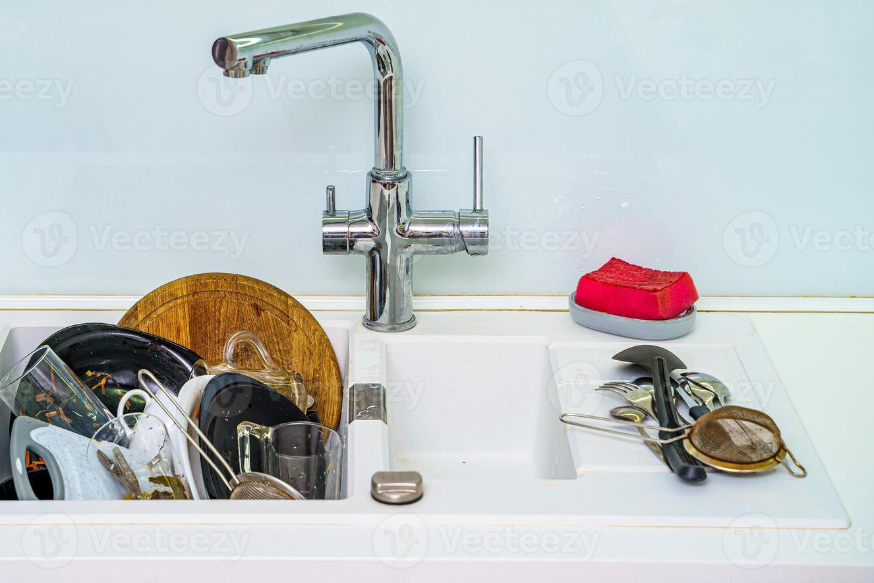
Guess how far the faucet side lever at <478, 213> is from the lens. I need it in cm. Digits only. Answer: 127.6
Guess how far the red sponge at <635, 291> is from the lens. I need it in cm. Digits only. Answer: 128.4
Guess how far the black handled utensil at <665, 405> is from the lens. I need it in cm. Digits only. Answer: 115.4
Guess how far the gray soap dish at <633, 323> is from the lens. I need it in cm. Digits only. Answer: 128.9
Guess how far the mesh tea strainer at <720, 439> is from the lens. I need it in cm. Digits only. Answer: 108.7
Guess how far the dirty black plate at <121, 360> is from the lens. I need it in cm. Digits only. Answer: 122.2
